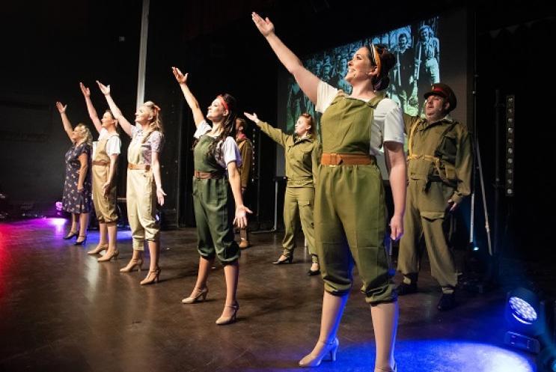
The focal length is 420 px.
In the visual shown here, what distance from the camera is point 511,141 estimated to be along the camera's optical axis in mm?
3746

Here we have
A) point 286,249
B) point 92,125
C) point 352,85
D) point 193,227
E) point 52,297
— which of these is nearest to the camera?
point 352,85

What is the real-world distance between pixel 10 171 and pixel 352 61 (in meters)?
9.22

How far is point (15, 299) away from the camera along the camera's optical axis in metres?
3.21

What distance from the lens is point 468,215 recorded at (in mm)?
5316

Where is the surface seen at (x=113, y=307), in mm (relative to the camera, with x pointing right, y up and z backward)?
(-1206, -888, -3078)

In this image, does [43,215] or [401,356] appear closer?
[401,356]

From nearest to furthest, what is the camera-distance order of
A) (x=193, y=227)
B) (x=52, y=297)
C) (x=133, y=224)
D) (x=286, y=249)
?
(x=52, y=297) → (x=133, y=224) → (x=286, y=249) → (x=193, y=227)

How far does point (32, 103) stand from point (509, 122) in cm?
929

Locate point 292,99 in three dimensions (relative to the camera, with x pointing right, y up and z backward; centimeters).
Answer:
(26, 153, -741)

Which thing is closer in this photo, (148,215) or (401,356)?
(401,356)

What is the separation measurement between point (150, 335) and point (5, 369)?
74 cm

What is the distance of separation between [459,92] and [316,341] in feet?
12.6

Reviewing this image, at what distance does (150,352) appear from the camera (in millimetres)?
2285

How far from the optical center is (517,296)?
2.44 metres

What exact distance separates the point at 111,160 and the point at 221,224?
208cm

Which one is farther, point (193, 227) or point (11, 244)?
point (193, 227)

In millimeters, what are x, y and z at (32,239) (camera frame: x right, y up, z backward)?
(-3618, -783, -6191)

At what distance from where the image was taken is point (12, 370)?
80.3 inches

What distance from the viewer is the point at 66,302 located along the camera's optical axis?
10.4 feet

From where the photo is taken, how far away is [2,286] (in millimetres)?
3592

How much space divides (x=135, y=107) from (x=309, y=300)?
24.8ft

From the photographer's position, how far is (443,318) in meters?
3.00
